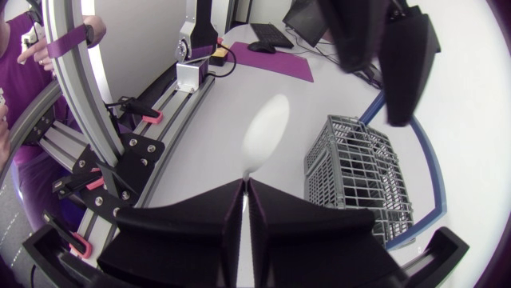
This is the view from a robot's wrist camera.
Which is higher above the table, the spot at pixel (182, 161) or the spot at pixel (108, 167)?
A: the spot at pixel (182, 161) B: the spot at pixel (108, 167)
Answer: B: the spot at pixel (108, 167)
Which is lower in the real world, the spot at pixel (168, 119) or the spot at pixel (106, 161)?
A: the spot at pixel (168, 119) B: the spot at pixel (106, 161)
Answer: A: the spot at pixel (168, 119)
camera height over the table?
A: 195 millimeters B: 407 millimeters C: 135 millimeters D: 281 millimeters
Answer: D: 281 millimeters
